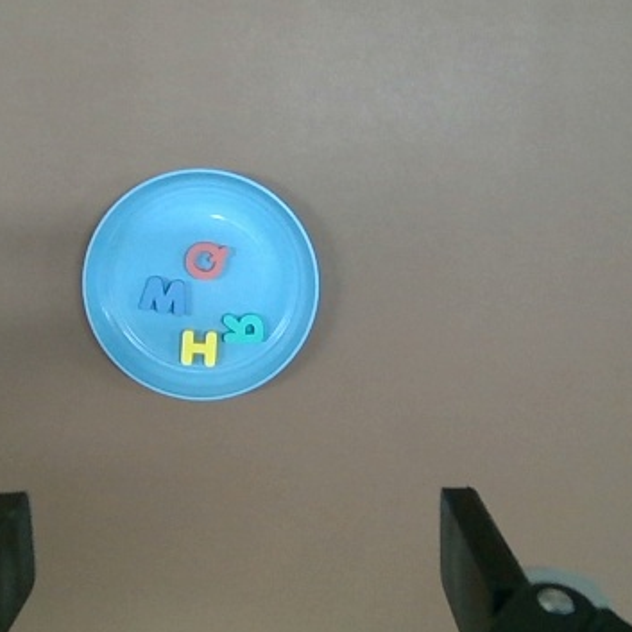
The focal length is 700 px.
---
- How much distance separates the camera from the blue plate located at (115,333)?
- Approximately 59.1 cm.
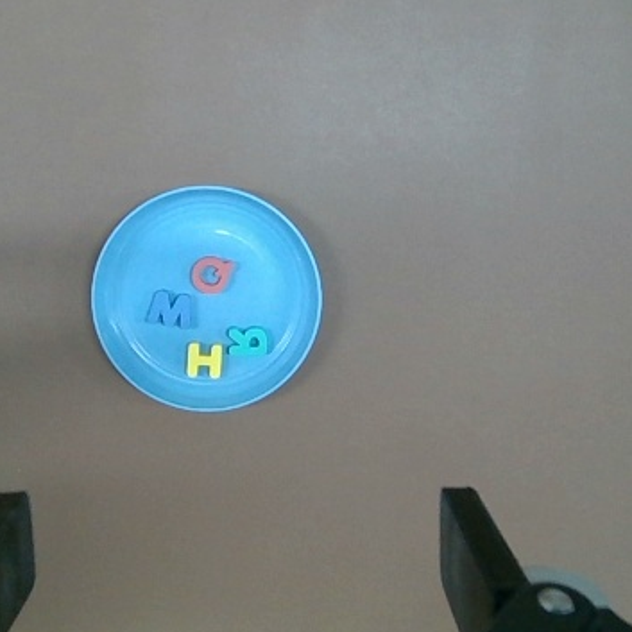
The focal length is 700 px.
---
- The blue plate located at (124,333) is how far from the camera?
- Approximately 60.7 cm.
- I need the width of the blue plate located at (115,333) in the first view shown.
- Approximately 19.8 cm.
